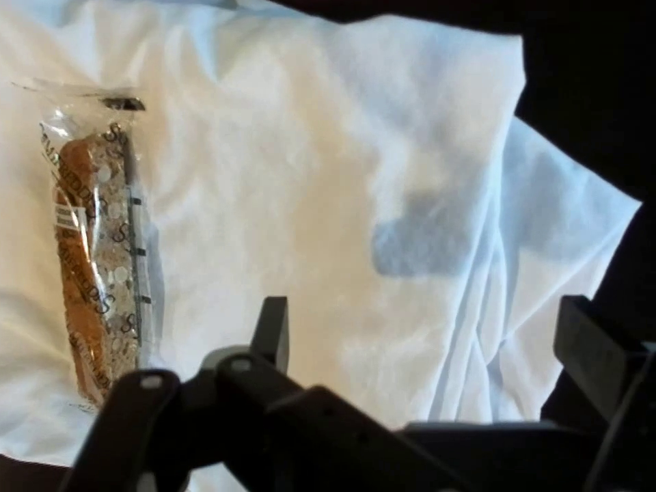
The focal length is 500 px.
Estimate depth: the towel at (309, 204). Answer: It's roughly 22.0 centimeters from the lens.
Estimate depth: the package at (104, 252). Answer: It's roughly 22.1 centimeters from the lens.
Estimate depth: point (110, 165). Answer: It's roughly 21.7 centimeters from the lens.
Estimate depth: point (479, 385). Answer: It's roughly 23.8 centimeters from the lens.
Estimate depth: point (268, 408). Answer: It's roughly 9.4 centimeters from the lens.
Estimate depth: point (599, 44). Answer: It's roughly 18.5 centimeters from the lens.
